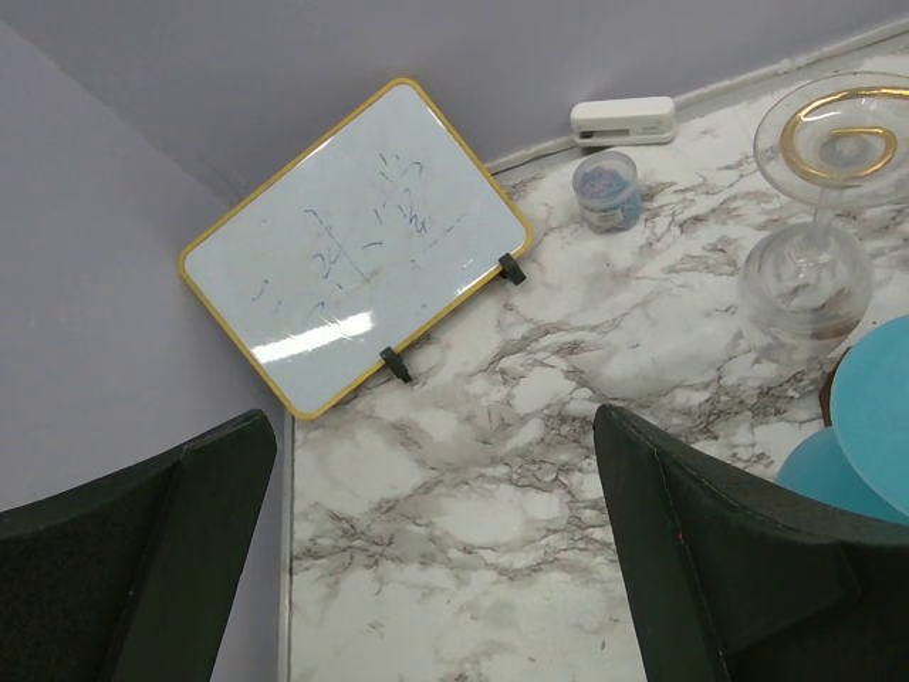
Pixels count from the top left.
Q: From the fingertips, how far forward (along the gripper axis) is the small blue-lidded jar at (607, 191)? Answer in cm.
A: 35.2
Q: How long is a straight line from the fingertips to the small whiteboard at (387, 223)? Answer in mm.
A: 426
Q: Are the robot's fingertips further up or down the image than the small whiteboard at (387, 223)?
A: down
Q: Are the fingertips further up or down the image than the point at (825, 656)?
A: up
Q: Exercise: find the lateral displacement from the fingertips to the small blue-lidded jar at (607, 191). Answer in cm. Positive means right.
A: 14.5
